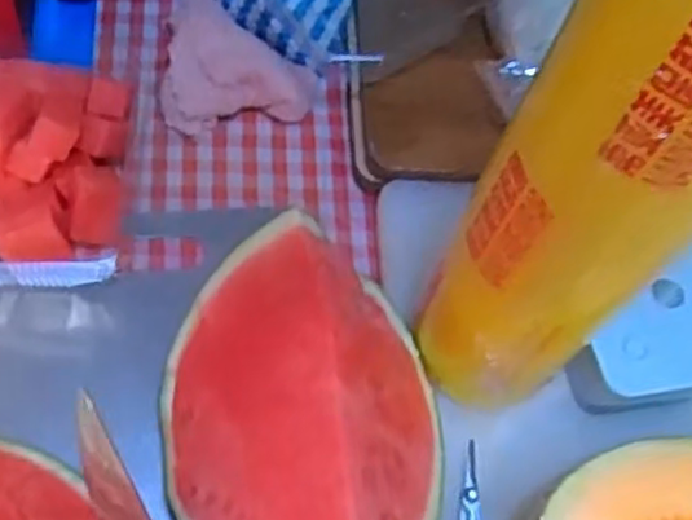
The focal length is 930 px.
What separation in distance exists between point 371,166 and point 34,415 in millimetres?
286

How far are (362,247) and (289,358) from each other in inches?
6.73

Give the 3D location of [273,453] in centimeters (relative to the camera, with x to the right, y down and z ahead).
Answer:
(-3.8, 10.1, 49.2)

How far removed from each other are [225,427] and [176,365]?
0.058 metres

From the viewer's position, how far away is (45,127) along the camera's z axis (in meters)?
0.580

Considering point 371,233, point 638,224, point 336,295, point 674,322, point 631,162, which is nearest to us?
point 631,162

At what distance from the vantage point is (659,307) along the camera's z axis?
59.6 centimetres

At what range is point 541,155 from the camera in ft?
1.271

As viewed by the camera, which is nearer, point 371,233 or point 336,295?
point 336,295

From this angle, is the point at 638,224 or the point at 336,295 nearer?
the point at 638,224

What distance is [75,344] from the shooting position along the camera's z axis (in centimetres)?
59.2

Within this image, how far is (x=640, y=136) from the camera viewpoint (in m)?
0.333

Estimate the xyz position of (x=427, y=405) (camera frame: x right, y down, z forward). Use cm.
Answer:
(4.7, 8.5, 56.0)

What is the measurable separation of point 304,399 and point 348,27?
34.1cm

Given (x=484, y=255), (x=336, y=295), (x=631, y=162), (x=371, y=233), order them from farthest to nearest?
(x=371, y=233)
(x=336, y=295)
(x=484, y=255)
(x=631, y=162)

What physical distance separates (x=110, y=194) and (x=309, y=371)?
0.202 metres

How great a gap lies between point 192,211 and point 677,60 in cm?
41.1

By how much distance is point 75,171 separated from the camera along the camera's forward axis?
0.599 meters

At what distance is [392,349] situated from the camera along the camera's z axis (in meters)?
0.546

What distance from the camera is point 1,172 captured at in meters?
0.607

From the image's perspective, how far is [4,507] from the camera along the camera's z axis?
478 mm

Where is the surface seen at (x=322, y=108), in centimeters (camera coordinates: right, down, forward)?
(-1.8, -11.6, 70.9)

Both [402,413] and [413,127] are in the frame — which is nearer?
[402,413]
